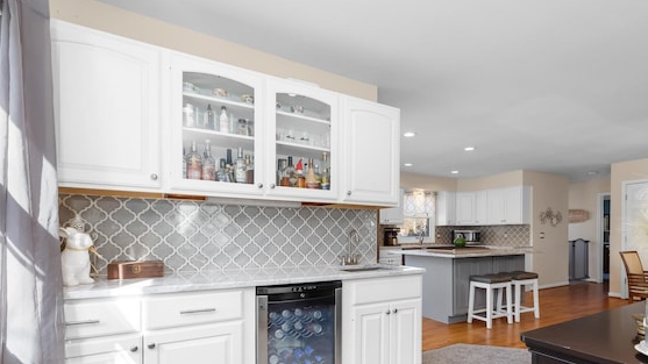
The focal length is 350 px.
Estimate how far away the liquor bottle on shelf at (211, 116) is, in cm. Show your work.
Opposite edges: (210, 104), (210, 130)
Actual size ≈ 15.7 cm
Apparent size = 130 − 104 = 26 px
Depth = focal length × actual size / apparent size = 350 × 15.7 / 26 = 211.3 cm
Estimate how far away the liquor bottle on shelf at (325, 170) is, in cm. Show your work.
Opposite edges: (325, 151), (325, 190)
Actual size ≈ 27.6 cm
Apparent size = 190 − 151 = 39 px
Depth = focal length × actual size / apparent size = 350 × 27.6 / 39 = 247.7 cm
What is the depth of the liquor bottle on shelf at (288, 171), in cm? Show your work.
Opposite edges: (288, 156), (291, 186)
Actual size ≈ 20.6 cm
Apparent size = √((291 − 288)² + (186 − 156)²) = 30 px
Depth = focal length × actual size / apparent size = 350 × 20.6 / 30 = 240.3 cm
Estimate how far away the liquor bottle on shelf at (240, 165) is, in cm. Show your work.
Opposite edges: (240, 147), (240, 183)
Actual size ≈ 22.8 cm
Apparent size = 183 − 147 = 36 px
Depth = focal length × actual size / apparent size = 350 × 22.8 / 36 = 221.7 cm
